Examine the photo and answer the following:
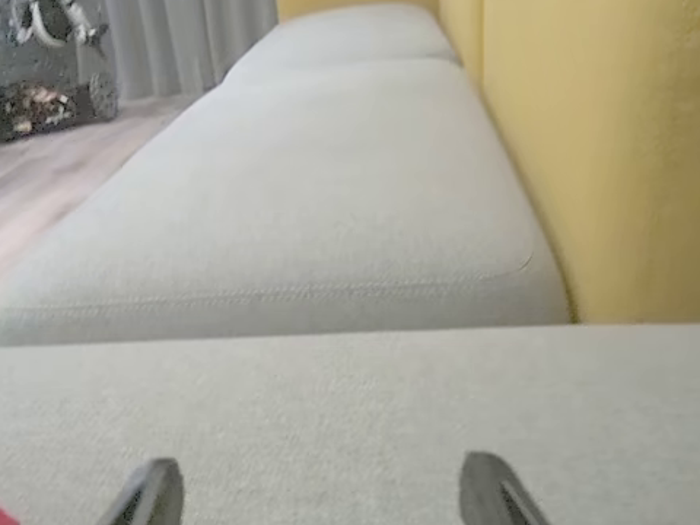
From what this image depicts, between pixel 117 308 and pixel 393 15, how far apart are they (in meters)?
1.929

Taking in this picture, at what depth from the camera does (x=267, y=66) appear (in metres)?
1.734

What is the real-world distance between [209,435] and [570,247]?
1.461 ft

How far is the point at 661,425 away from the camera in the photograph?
334 millimetres

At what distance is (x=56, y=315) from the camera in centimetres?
65.7

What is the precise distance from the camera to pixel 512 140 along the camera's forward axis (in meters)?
1.036

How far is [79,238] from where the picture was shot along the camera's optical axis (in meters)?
0.740

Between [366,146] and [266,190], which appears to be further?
[366,146]

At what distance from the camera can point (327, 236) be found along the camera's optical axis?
0.689m

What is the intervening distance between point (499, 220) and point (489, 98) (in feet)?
2.189

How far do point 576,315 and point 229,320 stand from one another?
12.47 inches

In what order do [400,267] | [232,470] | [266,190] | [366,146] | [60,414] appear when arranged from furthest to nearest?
1. [366,146]
2. [266,190]
3. [400,267]
4. [60,414]
5. [232,470]

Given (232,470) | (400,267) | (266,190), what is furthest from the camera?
(266,190)

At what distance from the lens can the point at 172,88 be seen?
3834mm

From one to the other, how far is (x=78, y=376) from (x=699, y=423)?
35.0 cm

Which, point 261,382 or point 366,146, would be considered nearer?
point 261,382

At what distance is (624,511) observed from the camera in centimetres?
27.9

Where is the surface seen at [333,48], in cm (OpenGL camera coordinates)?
(-4.5, 50.0, -187.3)

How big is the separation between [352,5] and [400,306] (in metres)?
2.423

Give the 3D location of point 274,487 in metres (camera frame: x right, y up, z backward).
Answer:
(-0.033, -0.099, -0.307)

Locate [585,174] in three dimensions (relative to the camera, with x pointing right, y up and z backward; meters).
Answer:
(0.199, 0.072, -0.653)

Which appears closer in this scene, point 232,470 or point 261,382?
point 232,470

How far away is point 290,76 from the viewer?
145.1 centimetres
